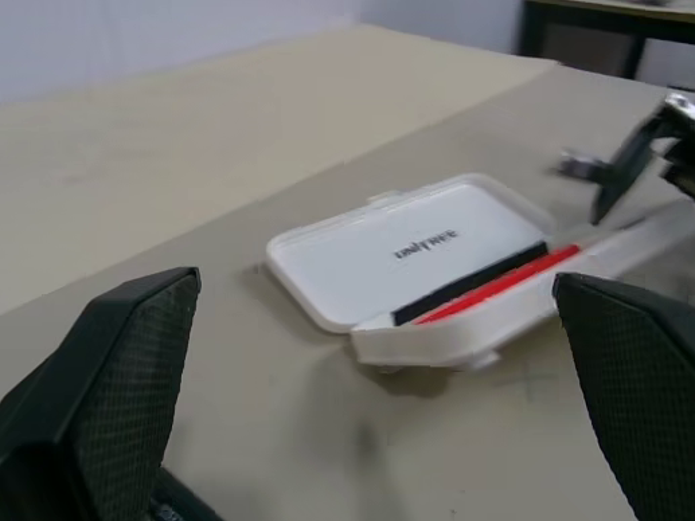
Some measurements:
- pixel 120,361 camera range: 2.7 inches
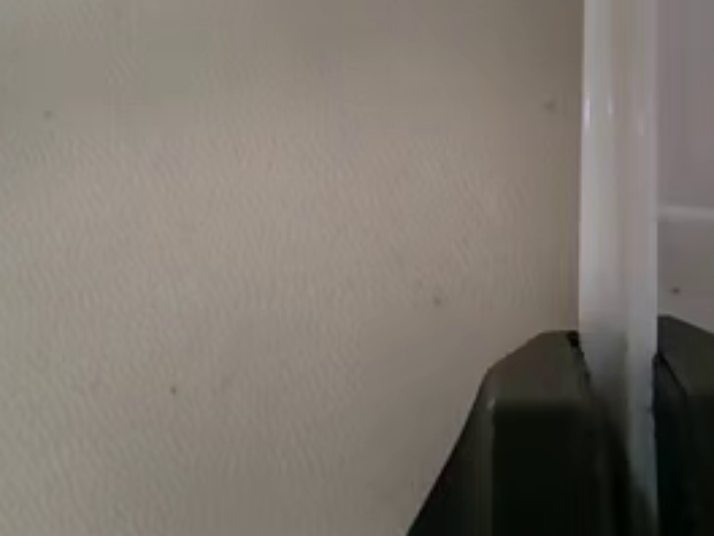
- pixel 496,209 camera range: 4.3 inches
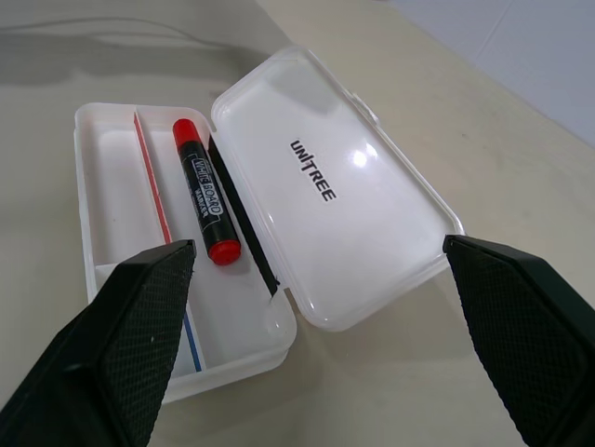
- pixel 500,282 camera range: 3.0 inches
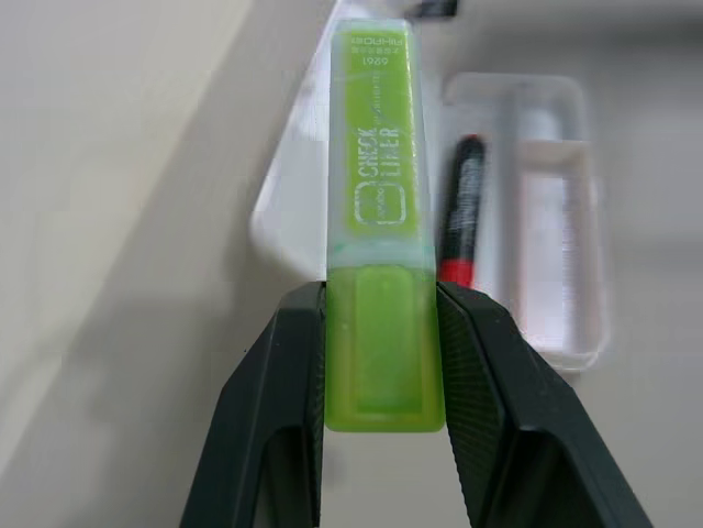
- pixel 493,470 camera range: 2.4 inches
